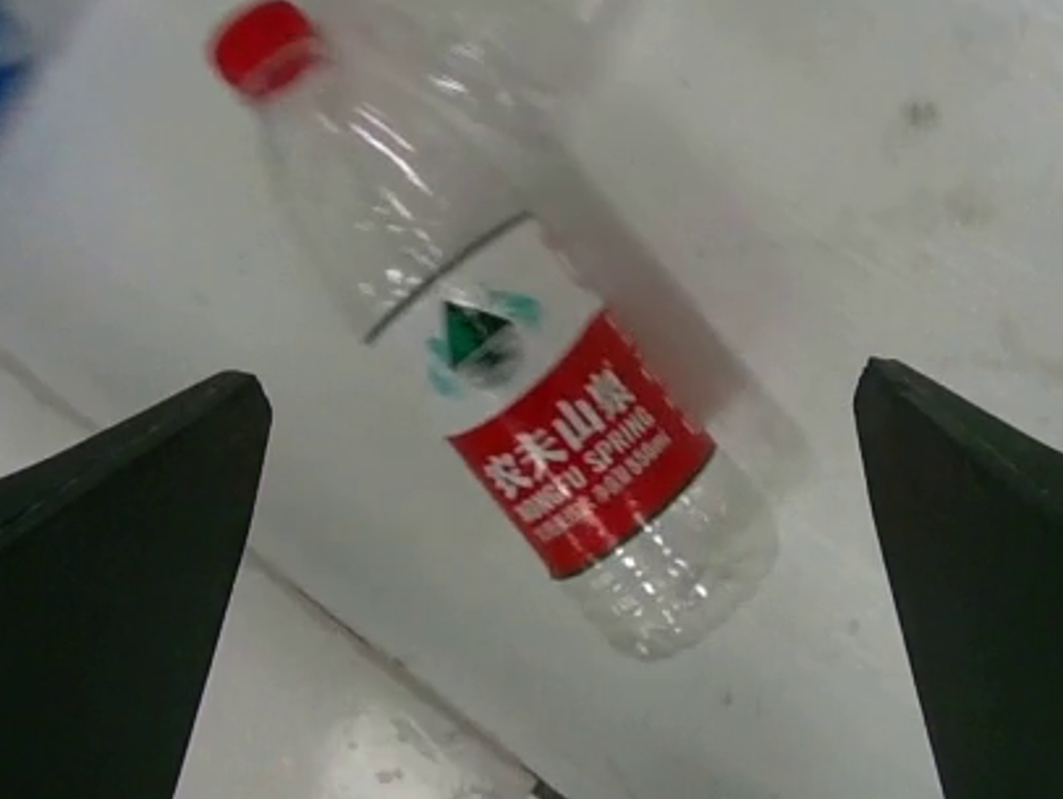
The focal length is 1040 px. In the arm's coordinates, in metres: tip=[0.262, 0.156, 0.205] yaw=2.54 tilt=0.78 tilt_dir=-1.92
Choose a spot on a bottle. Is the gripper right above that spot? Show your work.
Bottle: at (637, 517)
Spot straight below the gripper: (726, 246)
Offset right in the image ≈ -0.017 m
Offset up in the image ≈ -0.067 m
Image right, in the arm's axes = (cos(yaw), sin(yaw)) = (cos(2.54), sin(2.54)) = (-0.824, 0.566)
Image up, in the arm's axes = (-sin(yaw), cos(yaw)) = (-0.566, -0.824)
Move = offset right × image right + offset up × image up = -0.017 × (-0.824, 0.566) + (-0.067) × (-0.566, -0.824) = (0.052, 0.046) m
New position = tip + move = (0.262, 0.156) + (0.052, 0.046) = (0.314, 0.202) m
Distance to move = √(0.052² + 0.046²) = 0.069 m
Lined up (within 0.02 m)? 0.069 ≥ 0.02, so no
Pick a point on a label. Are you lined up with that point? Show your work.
Label: at (556, 417)
Spot straight below the gripper: (726, 246)
Offset right in the image ≈ -0.039 m
Offset up in the image ≈ -0.041 m
Image right, in the arm's axes = (cos(yaw), sin(yaw)) = (cos(2.54), sin(2.54)) = (-0.824, 0.566)
Image up, in the arm's axes = (-sin(yaw), cos(yaw)) = (-0.566, -0.824)
Move = offset right × image right + offset up × image up = -0.039 × (-0.824, 0.566) + (-0.041) × (-0.566, -0.824) = (0.055, 0.012) m
New position = tip + move = (0.262, 0.156) + (0.055, 0.012) = (0.317, 0.168) m
Distance to move = √(0.055² + 0.012²) = 0.056 m
Lined up (within 0.02 m)? 0.056 ≥ 0.02, so no
